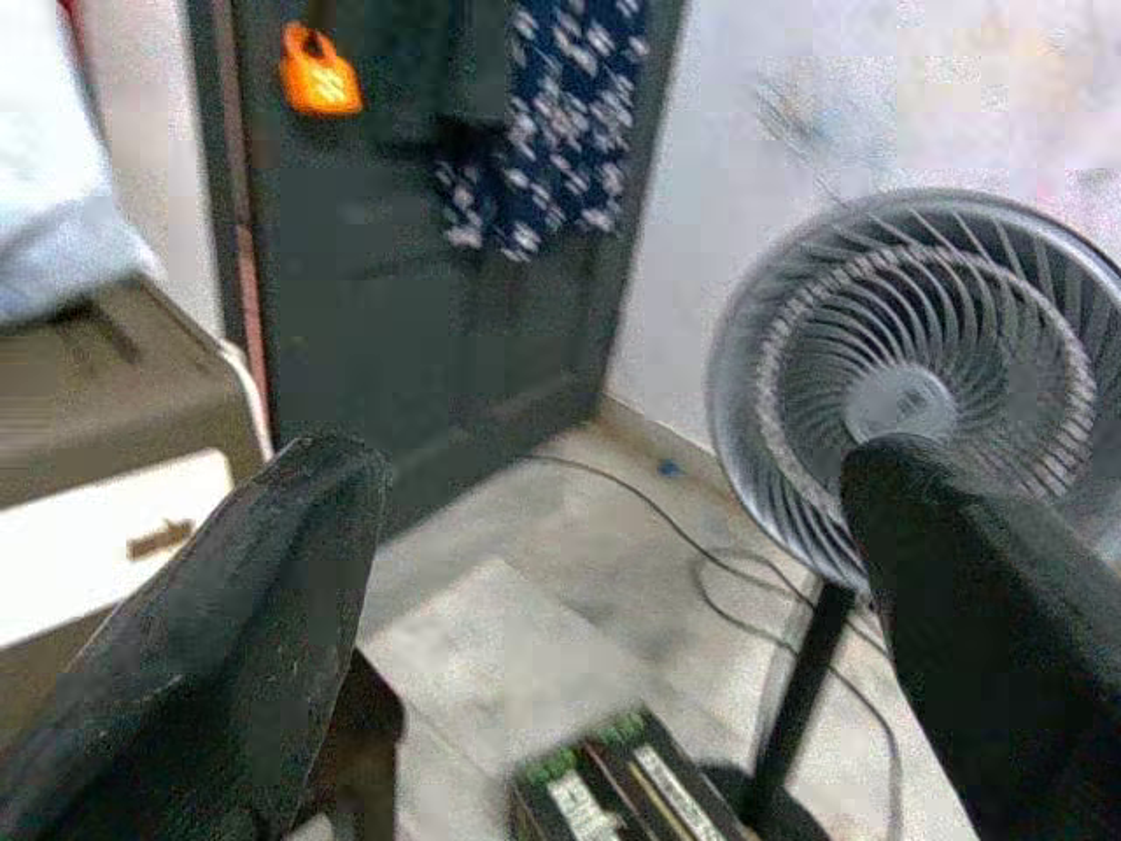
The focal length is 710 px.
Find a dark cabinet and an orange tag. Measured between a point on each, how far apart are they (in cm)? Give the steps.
Dark cabinet: at (421, 263), depth ≈ 95.5 cm
Orange tag: at (321, 72), depth ≈ 70.1 cm
Difference across the image ≈ 14.5 cm
Depth difference = 95.5 - 70.1 = 25.4 cm
Straight-line distance = √(difference across the image² + depth difference²) = √(14.5² + 25.4²) = 29.2 cm
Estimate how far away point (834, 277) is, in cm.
45.9
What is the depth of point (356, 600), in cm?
9.0
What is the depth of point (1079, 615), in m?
0.061
